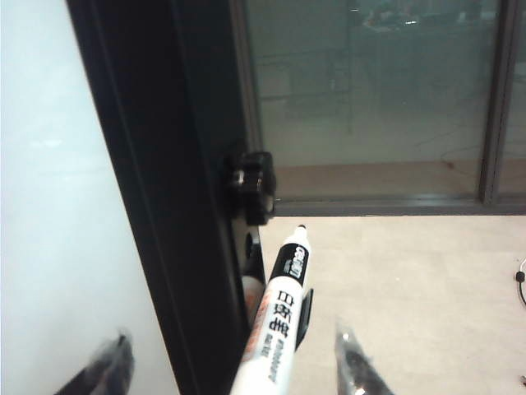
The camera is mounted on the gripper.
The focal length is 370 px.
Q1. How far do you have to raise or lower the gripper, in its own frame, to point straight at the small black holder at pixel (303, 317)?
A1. down 22 mm

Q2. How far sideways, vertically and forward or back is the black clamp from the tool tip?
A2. right 4 mm, up 29 mm, forward 29 mm

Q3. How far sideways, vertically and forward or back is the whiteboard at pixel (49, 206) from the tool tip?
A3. left 66 mm, up 12 mm, forward 44 mm

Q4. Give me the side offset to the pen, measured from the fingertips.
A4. right 11 mm

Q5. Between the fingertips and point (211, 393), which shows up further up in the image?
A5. the fingertips

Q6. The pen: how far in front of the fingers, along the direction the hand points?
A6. 18 mm

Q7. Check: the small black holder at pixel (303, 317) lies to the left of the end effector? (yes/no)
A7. no

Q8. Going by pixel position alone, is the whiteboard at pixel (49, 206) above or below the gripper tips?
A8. above

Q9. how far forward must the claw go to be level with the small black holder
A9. 27 mm

